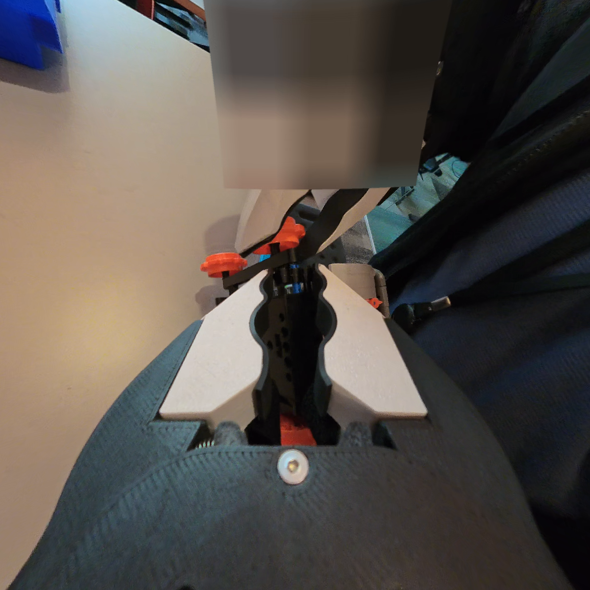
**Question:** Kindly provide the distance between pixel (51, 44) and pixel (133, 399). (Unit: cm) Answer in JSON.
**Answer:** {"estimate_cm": 35.2}

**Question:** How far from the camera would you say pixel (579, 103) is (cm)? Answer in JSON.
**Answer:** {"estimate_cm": 15.7}

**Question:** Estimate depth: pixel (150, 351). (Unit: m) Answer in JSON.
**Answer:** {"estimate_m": 0.208}

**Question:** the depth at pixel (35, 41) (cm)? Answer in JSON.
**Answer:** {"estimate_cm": 22.1}

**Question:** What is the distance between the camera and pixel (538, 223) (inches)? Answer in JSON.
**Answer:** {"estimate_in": 6.5}

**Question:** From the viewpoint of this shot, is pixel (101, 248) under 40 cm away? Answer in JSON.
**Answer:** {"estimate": true}

